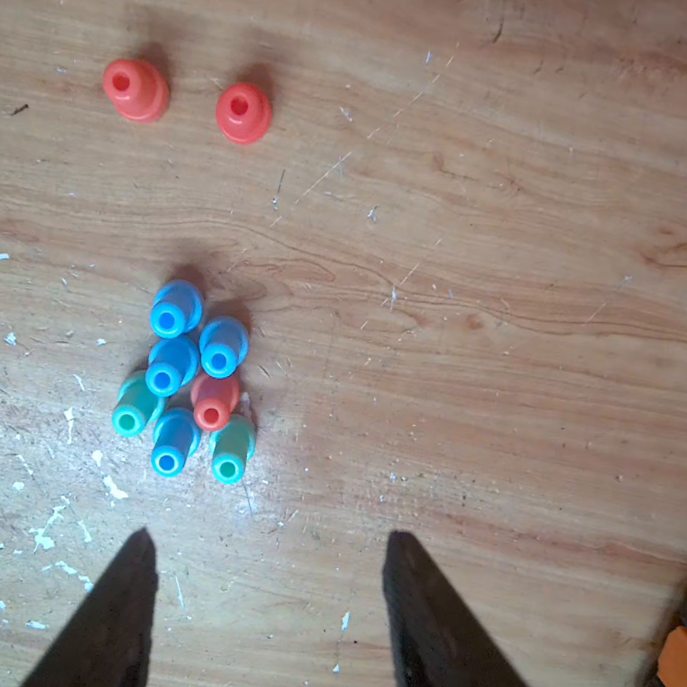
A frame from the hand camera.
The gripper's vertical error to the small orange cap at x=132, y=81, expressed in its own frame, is 0.070 m up.
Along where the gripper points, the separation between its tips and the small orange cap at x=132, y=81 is 0.158 m.
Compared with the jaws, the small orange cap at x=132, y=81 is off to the left.
